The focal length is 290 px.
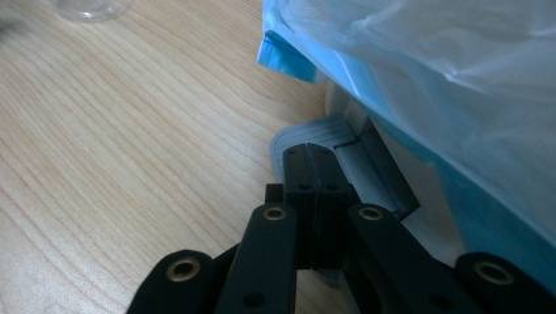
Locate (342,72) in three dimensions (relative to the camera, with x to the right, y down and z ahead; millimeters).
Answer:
(19, -25, 83)

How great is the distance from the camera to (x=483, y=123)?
0.050 meters

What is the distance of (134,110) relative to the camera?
5.85 inches

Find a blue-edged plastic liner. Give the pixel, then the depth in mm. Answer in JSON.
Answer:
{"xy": [422, 67], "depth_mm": 59}

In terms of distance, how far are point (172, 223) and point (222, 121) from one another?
0.188ft

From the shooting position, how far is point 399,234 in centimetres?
6.4

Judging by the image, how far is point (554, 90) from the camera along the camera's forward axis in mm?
37

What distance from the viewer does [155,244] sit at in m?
0.113

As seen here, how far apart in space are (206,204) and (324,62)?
0.253ft

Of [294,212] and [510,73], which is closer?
[510,73]

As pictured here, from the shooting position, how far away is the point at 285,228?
6.7cm

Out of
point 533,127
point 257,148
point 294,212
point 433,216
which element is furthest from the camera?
point 257,148

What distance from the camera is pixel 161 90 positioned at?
6.20 inches

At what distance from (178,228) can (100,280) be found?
0.032 m

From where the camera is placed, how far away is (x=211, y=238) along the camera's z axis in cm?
11.6

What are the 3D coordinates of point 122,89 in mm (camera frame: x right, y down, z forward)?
(-85, -37, 156)

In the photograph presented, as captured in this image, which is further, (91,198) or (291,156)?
(91,198)
